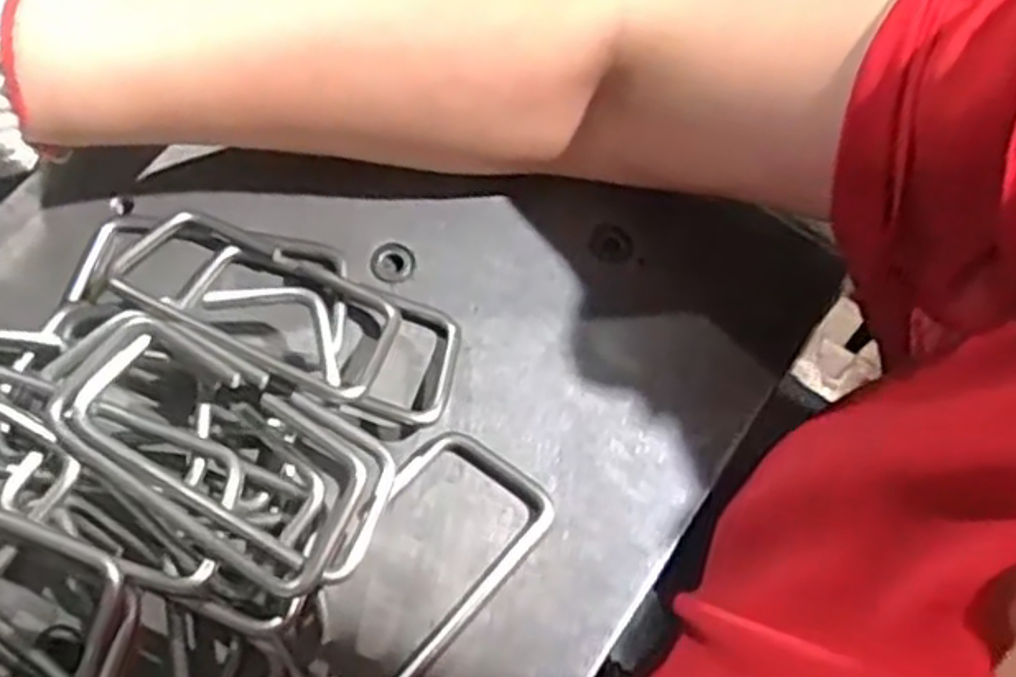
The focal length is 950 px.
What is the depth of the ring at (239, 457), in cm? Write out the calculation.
Edges: (65, 349), (353, 571)
Real span ≈ 11.9 cm
Apparent span = √((353 − 65)² + (571 − 349)²) = 364 px
Depth = focal length × real span / apparent span = 950 × 11.9 / 364 = 31.1 cm
